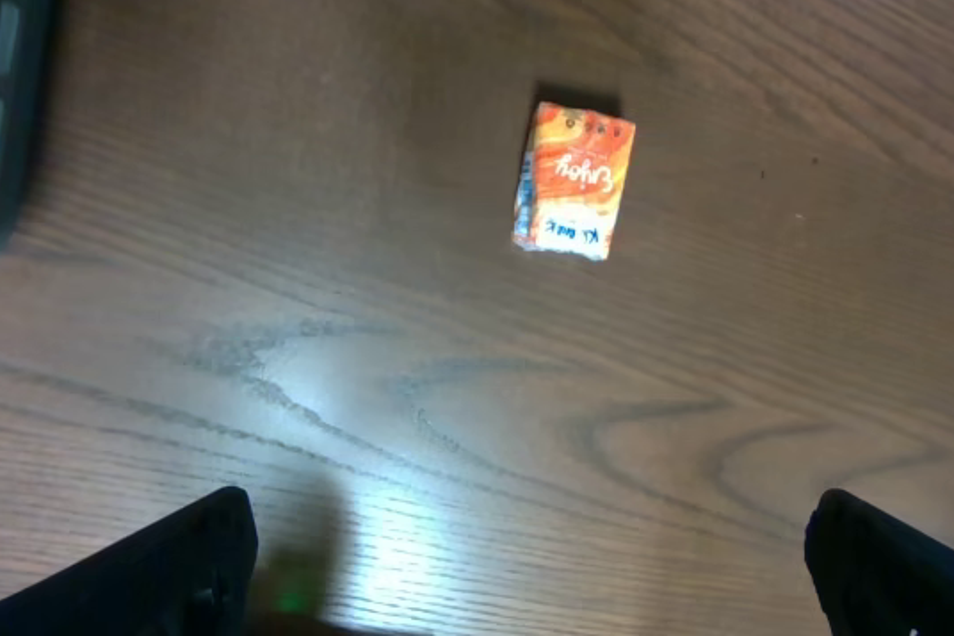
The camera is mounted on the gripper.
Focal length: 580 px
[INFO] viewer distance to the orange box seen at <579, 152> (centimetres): 29.7
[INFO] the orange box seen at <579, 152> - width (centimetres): 5.3
